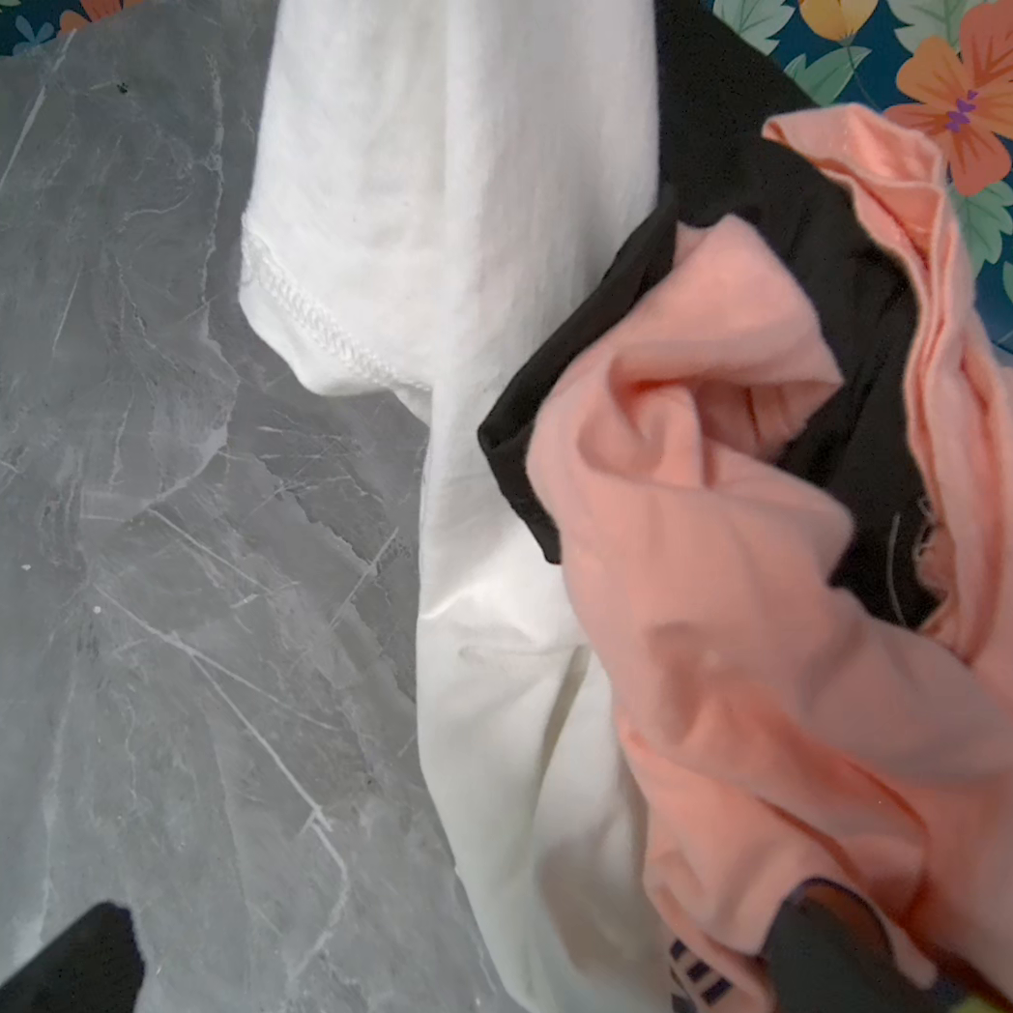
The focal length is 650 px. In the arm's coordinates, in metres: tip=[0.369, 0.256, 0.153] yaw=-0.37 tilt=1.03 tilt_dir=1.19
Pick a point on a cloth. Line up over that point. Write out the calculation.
Cloth: at (451, 195)
Going straight down, the gripper lands at: (442, 966)
Gap right in the picture ≈ 0.002 m
Gap up in the picture ≈ 0.121 m
Picture right, in the arm's axes = (cos(yaw), sin(yaw)) = (cos(-0.37), sin(-0.37)) = (0.932, -0.362)
Picture up, in the arm's axes = (-sin(yaw), cos(yaw)) = (0.362, 0.932)
Move = gap right * picture right + gap up * picture up = 0.002 * (0.932, -0.362) + 0.121 * (0.362, 0.932) = (0.046, 0.112) m
New position = tip + move = (0.369, 0.256) + (0.046, 0.112) = (0.415, 0.368) m
Length of the move = sqrt(0.046^2 + 0.112^2) = 0.121 m
Already lined up (within 0.02 m)? 0.121 >= 0.02, so no
